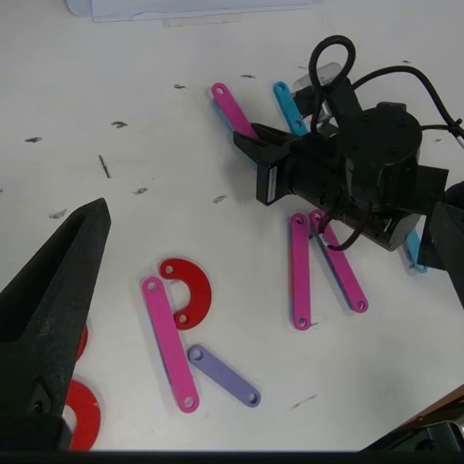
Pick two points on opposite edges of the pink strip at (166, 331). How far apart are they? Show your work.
Actual span ≈ 13.1 cm
Edges: (149, 277), (191, 411)
Span in pixels = √((191 − 149)² + (411 − 277)²) = 140 px
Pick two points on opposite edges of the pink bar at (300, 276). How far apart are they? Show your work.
Actual span ≈ 13.0 cm
Edges: (299, 213), (301, 330)
Span in pixels = √((301 − 299)² + (330 − 213)²) = 117 px
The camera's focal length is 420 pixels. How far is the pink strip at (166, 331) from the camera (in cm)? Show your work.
Distance from the camera = focal length × actual span ÷ span in pixels = 420 × 13.1 ÷ 140 = 39.3 cm
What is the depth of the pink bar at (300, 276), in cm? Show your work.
Distance from the camera = focal length × actual span ÷ span in pixels = 420 × 13.0 ÷ 117 = 46.7 cm
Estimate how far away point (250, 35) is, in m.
0.529
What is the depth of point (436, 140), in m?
0.600
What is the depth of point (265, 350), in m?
0.434
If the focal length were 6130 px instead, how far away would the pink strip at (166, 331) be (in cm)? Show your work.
Distance from the camera = focal length × actual span ÷ span in pixels = 6130 × 13.1 ÷ 140 = 573.6 cm
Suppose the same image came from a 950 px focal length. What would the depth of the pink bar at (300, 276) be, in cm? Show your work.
Distance from the camera = focal length × actual span ÷ span in pixels = 950 × 13.0 ÷ 117 = 105.6 cm
